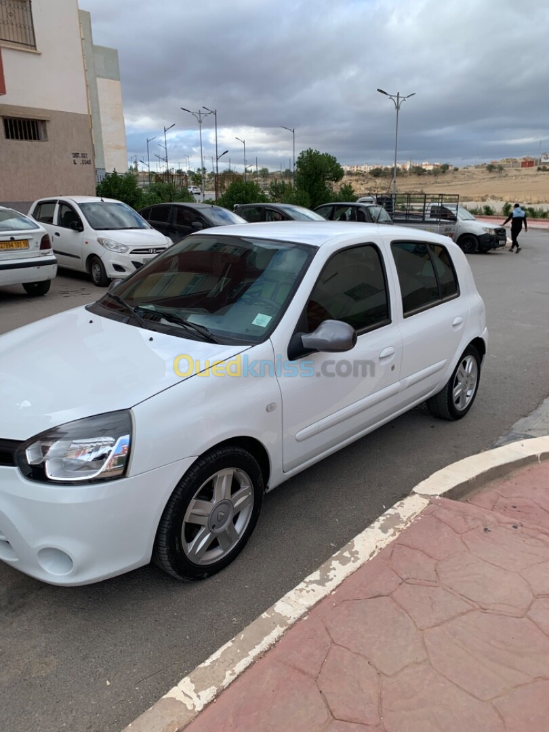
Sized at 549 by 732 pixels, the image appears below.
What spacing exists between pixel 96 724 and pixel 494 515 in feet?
7.70

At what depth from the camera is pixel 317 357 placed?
3111 millimetres

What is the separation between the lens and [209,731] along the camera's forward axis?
194 centimetres

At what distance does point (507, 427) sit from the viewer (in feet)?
15.8

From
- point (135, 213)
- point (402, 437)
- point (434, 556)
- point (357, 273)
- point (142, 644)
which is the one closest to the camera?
point (142, 644)

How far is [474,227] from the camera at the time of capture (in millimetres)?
18891

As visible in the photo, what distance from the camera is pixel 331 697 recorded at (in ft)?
6.80

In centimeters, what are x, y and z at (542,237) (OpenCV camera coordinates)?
(1230, -589, 2559)

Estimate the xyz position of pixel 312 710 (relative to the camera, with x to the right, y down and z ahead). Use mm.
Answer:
(136, 1246, 2016)

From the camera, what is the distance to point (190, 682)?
2137mm

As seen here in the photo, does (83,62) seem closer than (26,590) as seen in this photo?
No

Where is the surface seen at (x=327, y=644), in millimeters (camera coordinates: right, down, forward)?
(219, 1151, 2301)

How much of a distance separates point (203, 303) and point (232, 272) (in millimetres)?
288

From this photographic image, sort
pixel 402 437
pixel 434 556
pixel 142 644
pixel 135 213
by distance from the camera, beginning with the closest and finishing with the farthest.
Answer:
pixel 142 644 → pixel 434 556 → pixel 402 437 → pixel 135 213

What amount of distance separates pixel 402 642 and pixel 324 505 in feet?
4.05

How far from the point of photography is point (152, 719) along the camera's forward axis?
201 cm

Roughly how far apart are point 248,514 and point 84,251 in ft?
30.0

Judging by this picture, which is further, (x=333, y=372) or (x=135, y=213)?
(x=135, y=213)

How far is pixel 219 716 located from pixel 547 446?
3.15 m

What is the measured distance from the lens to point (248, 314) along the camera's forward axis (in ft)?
10.2

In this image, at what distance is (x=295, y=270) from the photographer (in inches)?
127

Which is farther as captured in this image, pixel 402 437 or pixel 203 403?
pixel 402 437

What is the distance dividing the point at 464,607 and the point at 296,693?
0.91 meters
